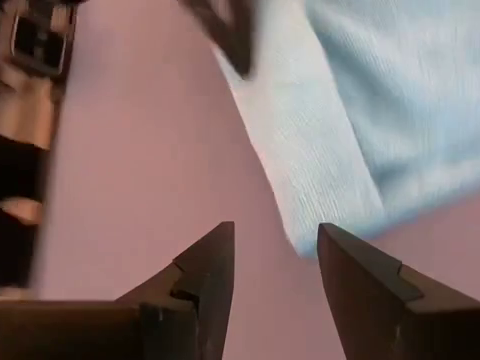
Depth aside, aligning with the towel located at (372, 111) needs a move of 6.5 cm to the right and 2.8 cm up.
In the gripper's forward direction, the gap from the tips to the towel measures 9.7 cm.
